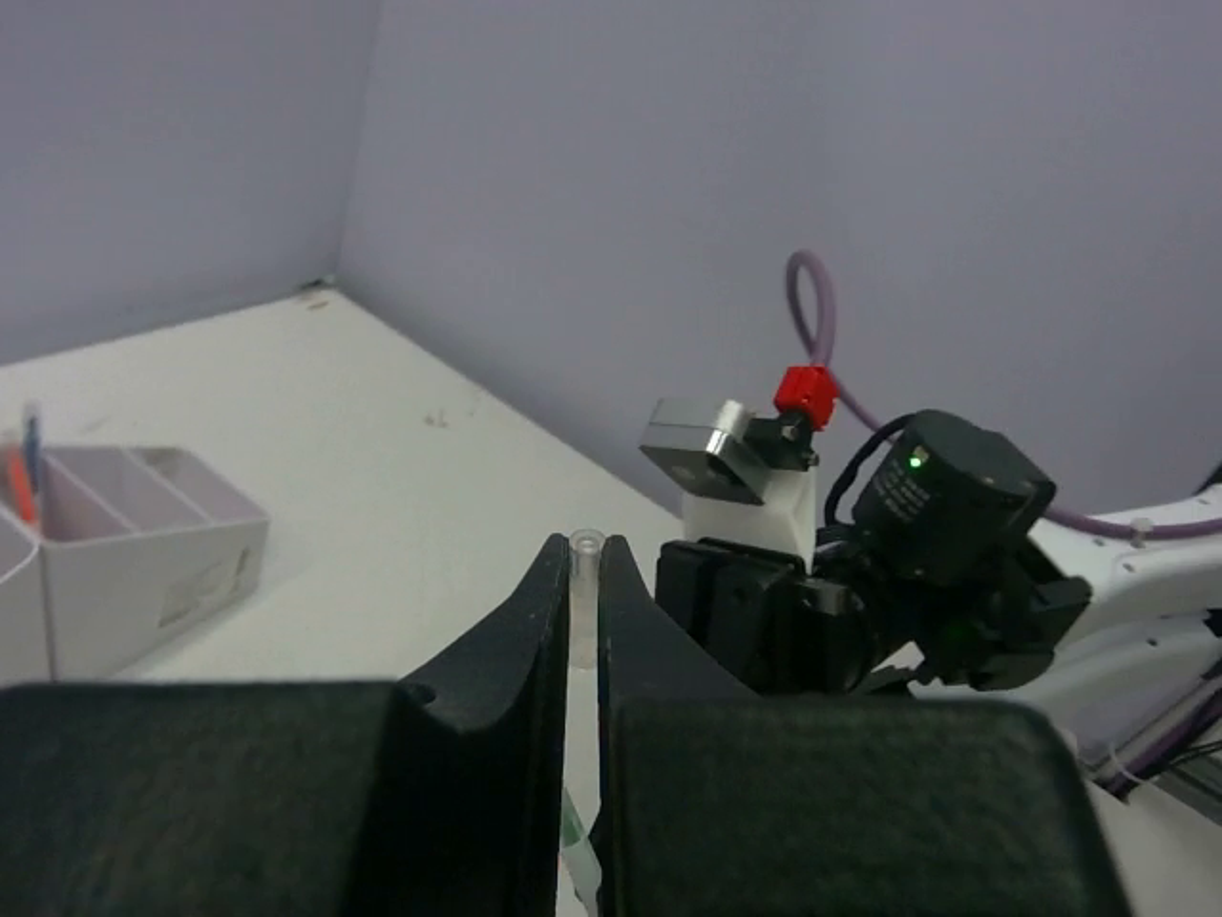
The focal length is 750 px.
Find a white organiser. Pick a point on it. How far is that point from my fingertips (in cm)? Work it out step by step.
Where the fingertips would meet: at (581, 587), depth ≈ 14.8 cm
White organiser: at (149, 543), depth ≈ 42.0 cm
Forward = object depth - fingertip depth = 42.0 - 14.8 = 27.2 cm
Right of the fingertips ≈ -26.1 cm
Down from the fingertips ≈ 2.1 cm
Straight-line distance = sqrt(forward^2 + right^2 + down^2) = sqrt(27.2^2 + (-26.1)^2 + 2.1^2) = 37.8 cm
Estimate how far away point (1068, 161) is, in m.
0.565
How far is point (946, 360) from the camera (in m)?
0.662
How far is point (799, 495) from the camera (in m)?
0.271
